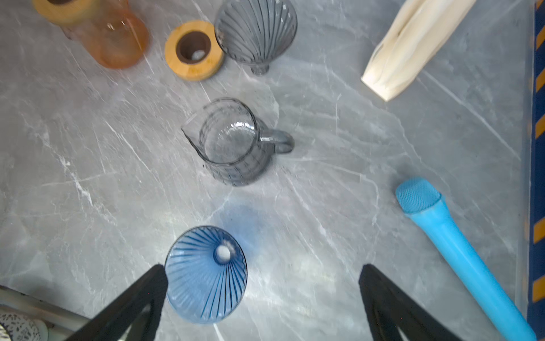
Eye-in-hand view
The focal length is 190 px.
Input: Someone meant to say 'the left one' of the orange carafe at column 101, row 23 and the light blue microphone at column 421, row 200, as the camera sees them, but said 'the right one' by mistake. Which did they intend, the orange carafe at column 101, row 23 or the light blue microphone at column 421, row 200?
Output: The orange carafe.
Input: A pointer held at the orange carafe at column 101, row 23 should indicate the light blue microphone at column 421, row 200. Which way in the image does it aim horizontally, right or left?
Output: Right.
